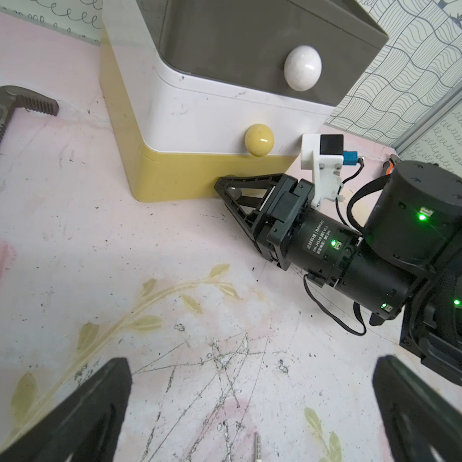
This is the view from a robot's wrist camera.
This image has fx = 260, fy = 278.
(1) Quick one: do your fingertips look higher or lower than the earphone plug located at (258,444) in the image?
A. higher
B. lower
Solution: A.
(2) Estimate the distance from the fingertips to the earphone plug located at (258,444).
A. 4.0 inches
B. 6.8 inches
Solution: B.
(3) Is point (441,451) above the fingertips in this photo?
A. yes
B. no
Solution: B.
